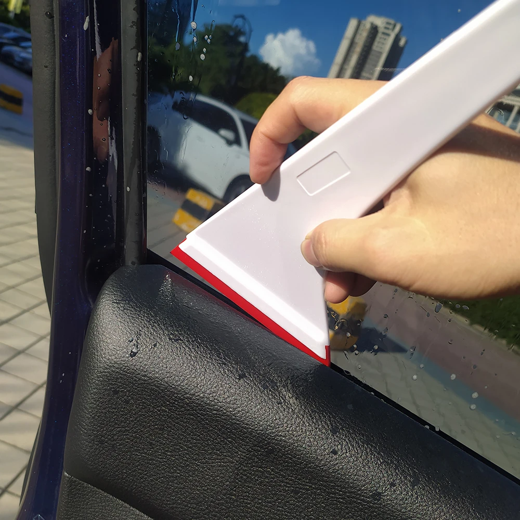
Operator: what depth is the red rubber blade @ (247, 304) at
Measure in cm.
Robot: 49.5 cm
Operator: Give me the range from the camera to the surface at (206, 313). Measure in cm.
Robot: 52.4 cm
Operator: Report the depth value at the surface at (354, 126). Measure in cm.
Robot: 42.0 cm
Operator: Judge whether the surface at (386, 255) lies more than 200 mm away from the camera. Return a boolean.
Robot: True
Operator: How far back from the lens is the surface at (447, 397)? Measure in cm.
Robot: 48.6 cm
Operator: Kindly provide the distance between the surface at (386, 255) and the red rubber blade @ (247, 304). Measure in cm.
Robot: 11.7 cm
